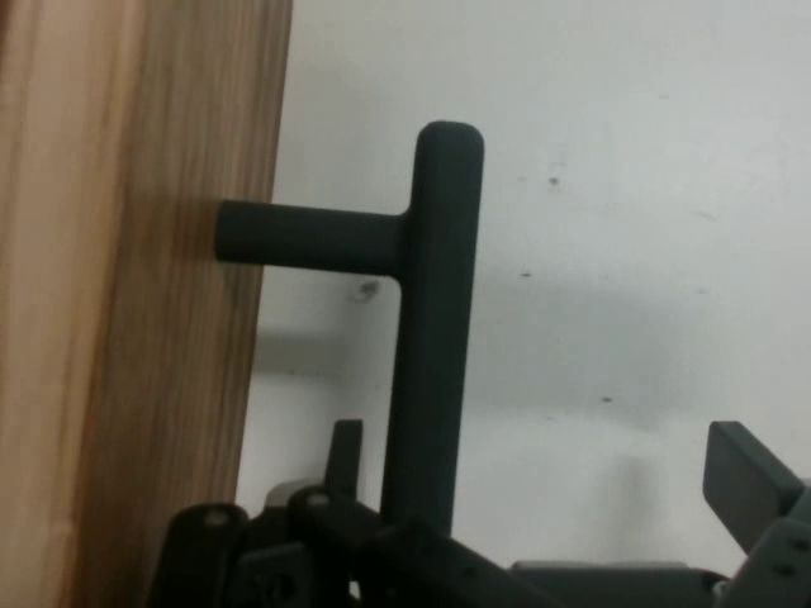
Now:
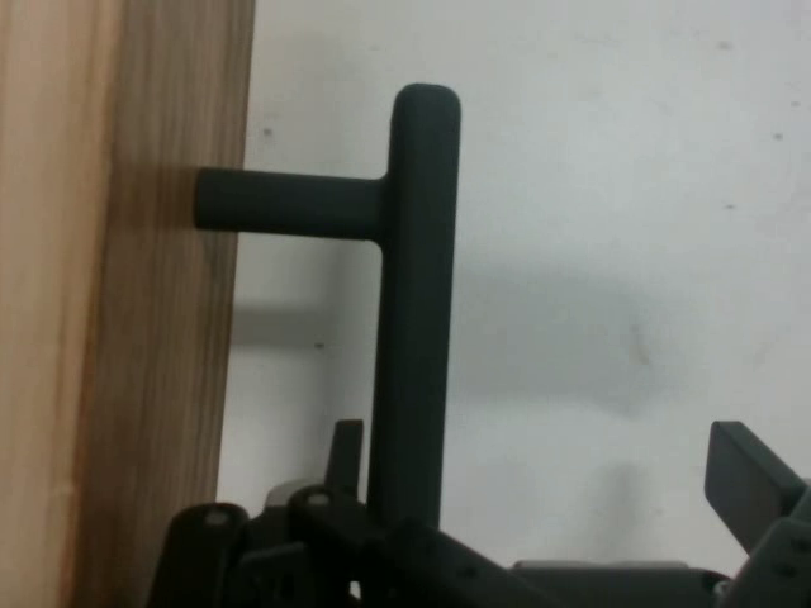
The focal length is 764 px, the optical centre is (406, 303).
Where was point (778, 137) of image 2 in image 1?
out of view
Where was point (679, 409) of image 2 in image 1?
out of view
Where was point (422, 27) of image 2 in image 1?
[713, 77]
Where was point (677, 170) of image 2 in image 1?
out of view
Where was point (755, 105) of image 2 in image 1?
out of view
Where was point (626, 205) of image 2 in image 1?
out of view
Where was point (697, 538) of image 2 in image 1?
out of view
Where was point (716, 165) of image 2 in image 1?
out of view
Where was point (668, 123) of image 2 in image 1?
out of view
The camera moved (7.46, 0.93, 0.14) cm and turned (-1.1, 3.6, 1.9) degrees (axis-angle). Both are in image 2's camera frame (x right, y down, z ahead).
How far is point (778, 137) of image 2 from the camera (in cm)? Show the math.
Same point in image 1: out of view, so can't triangulate
Estimated depth ~ 25.1 cm
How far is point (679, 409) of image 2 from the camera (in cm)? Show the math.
Same point in image 1: out of view, so can't triangulate
Estimated depth ~ 24.1 cm
